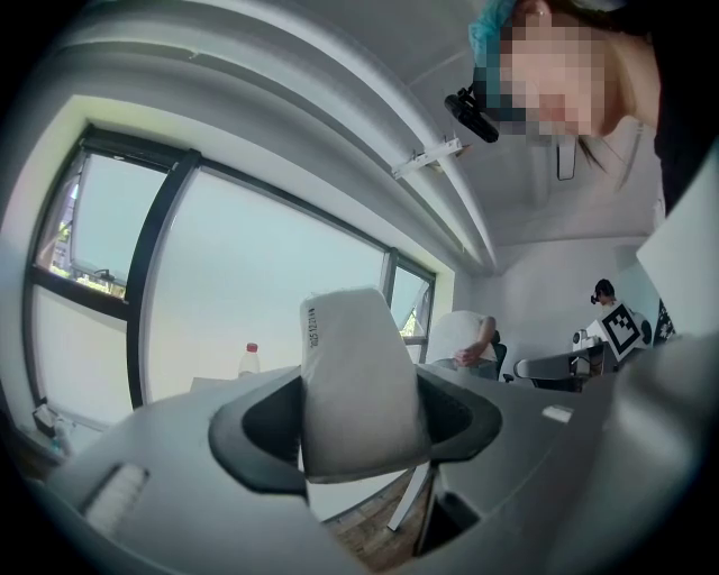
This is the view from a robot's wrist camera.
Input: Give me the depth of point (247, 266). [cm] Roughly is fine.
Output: 88
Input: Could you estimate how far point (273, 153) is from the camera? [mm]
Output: 629
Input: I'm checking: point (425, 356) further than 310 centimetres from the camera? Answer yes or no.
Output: No.
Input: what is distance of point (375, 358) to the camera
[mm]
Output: 83
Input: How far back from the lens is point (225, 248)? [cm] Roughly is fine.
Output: 80
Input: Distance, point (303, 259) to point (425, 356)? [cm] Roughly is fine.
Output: 185
